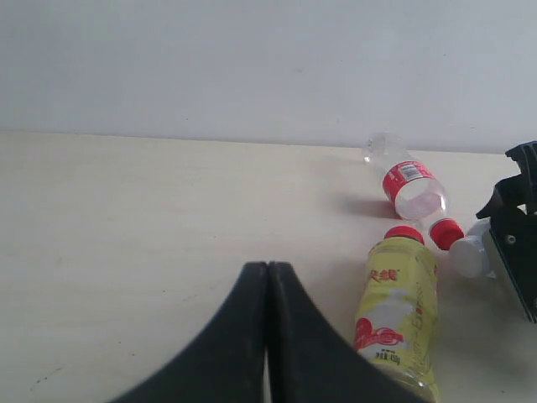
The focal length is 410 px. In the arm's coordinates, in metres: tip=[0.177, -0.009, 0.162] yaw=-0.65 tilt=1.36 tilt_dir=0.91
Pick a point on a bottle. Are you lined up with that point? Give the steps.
Bottle: pixel (396, 318)
Spot straight below the gripper: below the image
Offset right in the image ≈ 0.105 m
Offset up in the image ≈ 0.118 m
Image right, in the arm's axes = (cos(yaw), sin(yaw)) = (cos(-0.65), sin(-0.65)) = (0.796, -0.605)
Image up, in the arm's axes = (-sin(yaw), cos(yaw)) = (0.605, 0.796)
Move = offset right × image right + offset up × image up = 0.105 × (0.796, -0.605) + 0.118 × (0.605, 0.796) = (0.155, 0.030) m
Goal = tip + move = (0.177, -0.009) + (0.155, 0.030) = (0.332, 0.021) m
Length of the move = √(0.155² + 0.030²) = 0.158 m
Lined up (within 0.02 m)? 0.158 ≥ 0.02, so no
